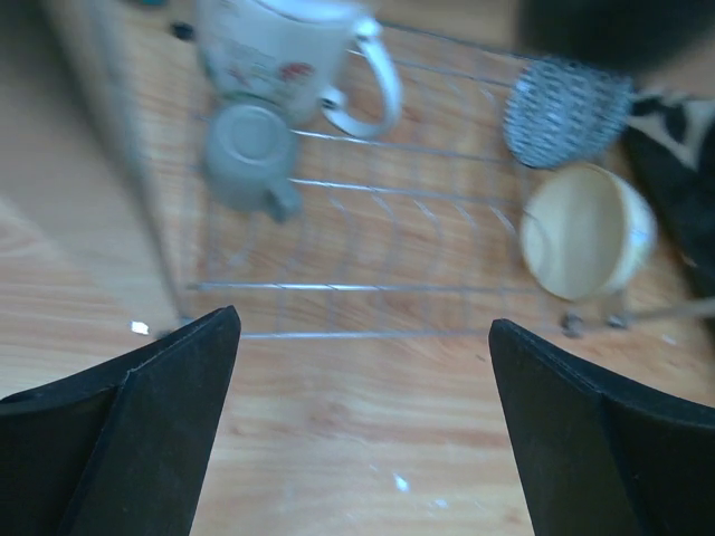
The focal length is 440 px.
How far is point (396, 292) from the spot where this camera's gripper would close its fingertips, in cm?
24.6

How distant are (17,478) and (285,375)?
0.29m

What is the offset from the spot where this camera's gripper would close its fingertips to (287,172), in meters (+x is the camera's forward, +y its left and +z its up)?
(0.133, 0.049, 0.083)

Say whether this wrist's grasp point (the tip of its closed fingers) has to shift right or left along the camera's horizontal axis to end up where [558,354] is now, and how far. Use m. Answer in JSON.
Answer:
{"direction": "right", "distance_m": 0.049}

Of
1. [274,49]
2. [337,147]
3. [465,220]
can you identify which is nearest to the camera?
[274,49]

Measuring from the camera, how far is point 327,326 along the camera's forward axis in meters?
0.37

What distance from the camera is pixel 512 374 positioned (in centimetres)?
12.8

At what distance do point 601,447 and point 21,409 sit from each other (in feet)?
0.32

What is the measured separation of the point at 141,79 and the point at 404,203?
249 mm

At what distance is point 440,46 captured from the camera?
0.47 meters

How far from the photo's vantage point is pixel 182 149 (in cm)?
35.6

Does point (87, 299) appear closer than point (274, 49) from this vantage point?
No

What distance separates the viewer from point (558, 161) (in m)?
0.39

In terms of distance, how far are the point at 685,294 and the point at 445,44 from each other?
1.342ft

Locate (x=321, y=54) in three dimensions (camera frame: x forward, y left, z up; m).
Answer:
(0.257, 0.026, 0.129)

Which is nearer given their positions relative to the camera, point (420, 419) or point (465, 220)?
point (420, 419)

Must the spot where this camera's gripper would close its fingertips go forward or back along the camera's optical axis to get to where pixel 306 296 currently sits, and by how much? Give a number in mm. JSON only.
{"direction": "forward", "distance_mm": 217}

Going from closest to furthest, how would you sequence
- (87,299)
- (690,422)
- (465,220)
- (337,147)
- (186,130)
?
(690,422) → (87,299) → (186,130) → (337,147) → (465,220)

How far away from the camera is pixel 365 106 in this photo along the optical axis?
1.387 ft

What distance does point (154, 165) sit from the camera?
34.6 centimetres

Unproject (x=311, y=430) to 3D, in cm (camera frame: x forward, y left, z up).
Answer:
(34.5, 4.2, -12.6)

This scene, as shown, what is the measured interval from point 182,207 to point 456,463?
317mm

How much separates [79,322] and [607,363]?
48.9 cm

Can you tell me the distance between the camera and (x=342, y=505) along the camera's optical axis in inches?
13.44

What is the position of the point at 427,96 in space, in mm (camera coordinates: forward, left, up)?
(450, -65, 182)

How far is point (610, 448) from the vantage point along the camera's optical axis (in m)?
0.08

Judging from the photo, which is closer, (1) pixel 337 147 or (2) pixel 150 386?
(2) pixel 150 386
